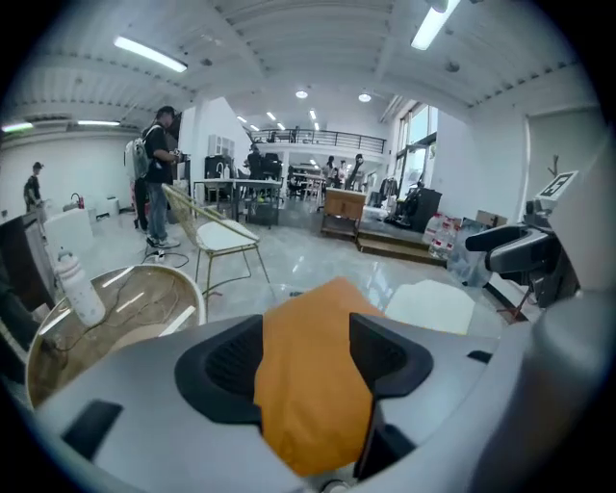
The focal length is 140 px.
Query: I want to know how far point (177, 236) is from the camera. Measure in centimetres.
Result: Point (177, 236) sits about 179.0 centimetres away.
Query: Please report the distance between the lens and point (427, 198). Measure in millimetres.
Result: Maybe 2359 millimetres.
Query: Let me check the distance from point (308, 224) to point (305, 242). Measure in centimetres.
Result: About 65.9 centimetres, straight-line.
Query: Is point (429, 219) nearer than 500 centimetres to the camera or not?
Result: Yes.
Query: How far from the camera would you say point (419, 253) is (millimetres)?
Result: Approximately 1920 millimetres.
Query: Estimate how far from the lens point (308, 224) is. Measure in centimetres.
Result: Estimated at 270.3 centimetres.
